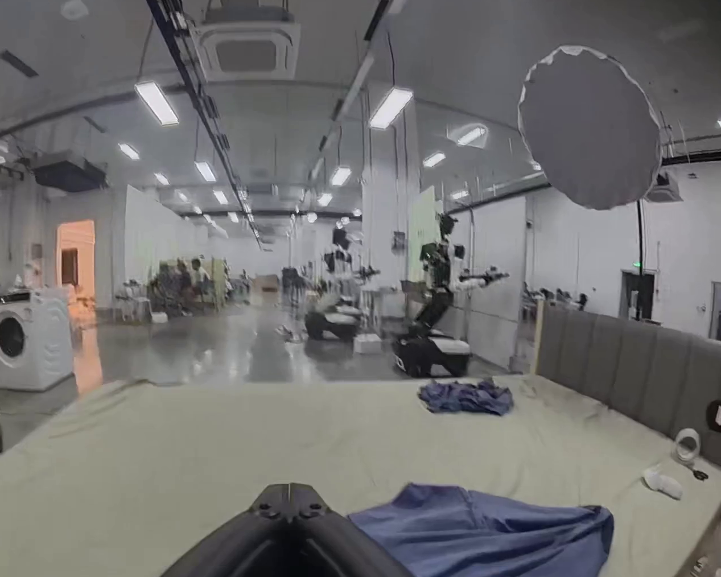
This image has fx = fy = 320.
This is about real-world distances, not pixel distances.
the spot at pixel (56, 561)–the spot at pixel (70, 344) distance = 287 cm
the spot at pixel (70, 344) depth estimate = 206 cm
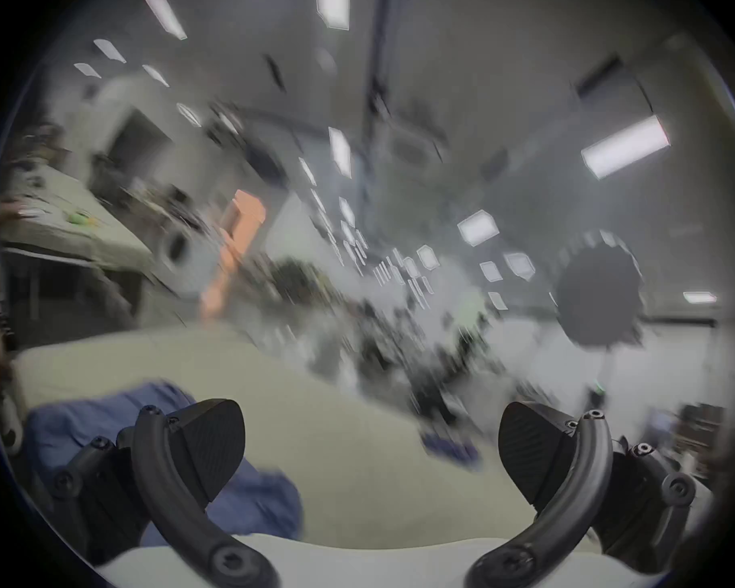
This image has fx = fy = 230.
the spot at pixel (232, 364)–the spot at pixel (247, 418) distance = 26 cm
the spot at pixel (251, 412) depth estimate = 55 cm
